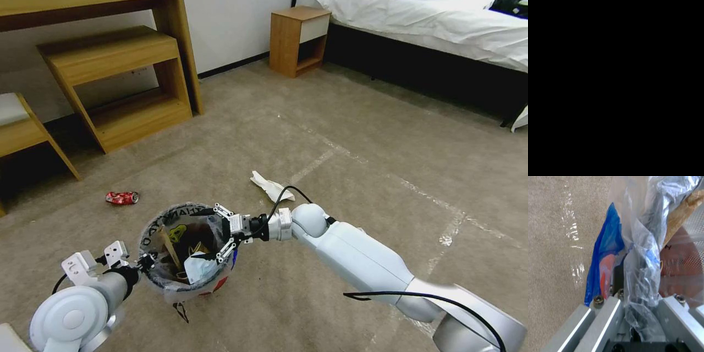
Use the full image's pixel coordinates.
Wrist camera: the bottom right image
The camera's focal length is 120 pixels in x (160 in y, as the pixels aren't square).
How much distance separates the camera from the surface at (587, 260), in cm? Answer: I'd say 41.8 centimeters.
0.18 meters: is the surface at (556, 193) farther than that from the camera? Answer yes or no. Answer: Yes.
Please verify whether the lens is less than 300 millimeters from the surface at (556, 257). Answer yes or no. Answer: No.
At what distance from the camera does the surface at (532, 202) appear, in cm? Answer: I'd say 37.8 centimeters.
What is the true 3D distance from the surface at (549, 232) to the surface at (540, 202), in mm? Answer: Straight line: 82 millimeters.
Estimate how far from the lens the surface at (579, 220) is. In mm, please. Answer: About 432 millimeters.
